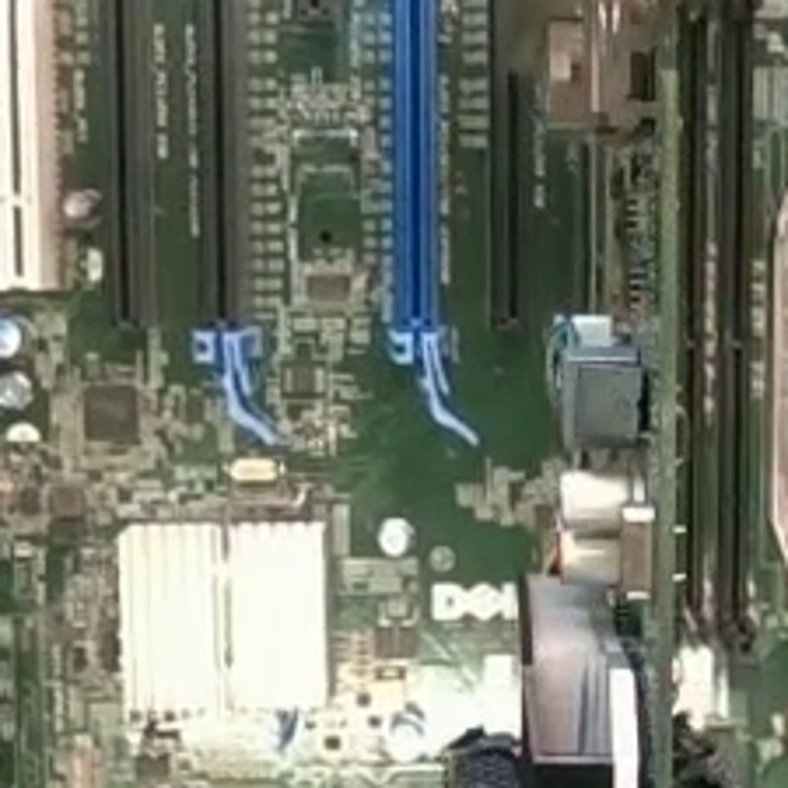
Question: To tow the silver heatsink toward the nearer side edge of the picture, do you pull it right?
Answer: no

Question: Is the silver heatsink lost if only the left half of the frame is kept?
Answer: no

